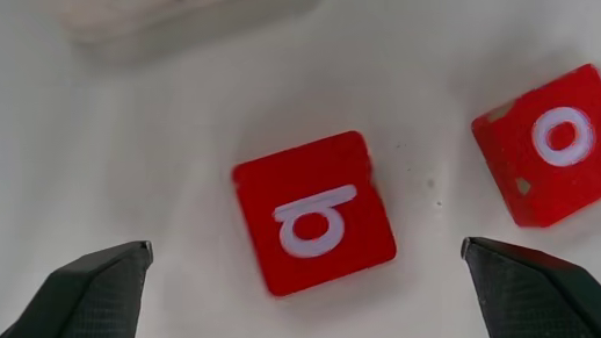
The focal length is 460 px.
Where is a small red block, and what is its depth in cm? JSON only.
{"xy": [557, 150], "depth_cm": 11.1}
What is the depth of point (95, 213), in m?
0.118
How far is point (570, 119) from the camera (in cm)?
11.1
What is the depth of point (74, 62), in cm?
11.5
